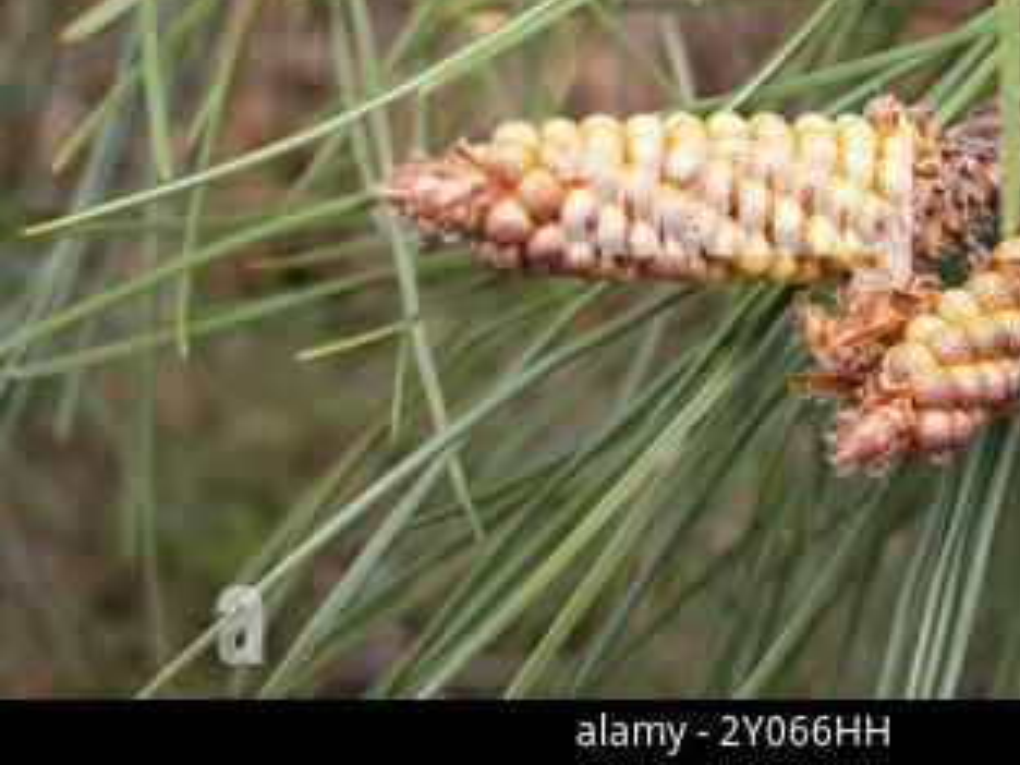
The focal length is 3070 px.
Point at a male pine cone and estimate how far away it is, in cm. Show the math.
Position in the image: (701, 197)
Edges: (380, 197), (988, 191)
Apparent size = sqrt((988 - 380)^2 + (197 - 191)^2) = 608 px
Actual size: about 5.0 cm
Distance = focal length * actual size / apparent size = 3070 * 5.0 / 608 = 25.2 cm
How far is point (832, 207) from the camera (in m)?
0.260
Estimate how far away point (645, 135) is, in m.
0.250
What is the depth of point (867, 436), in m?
0.255
